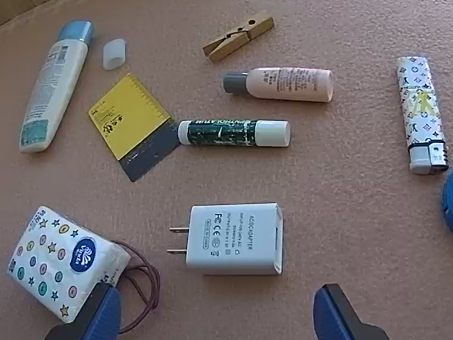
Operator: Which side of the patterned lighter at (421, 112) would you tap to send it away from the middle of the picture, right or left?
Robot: left
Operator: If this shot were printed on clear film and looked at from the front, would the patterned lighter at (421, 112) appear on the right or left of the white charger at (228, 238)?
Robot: right
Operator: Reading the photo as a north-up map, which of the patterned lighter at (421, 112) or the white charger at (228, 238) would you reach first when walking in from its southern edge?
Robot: the white charger
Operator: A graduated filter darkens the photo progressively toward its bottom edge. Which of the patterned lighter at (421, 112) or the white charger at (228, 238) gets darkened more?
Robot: the white charger
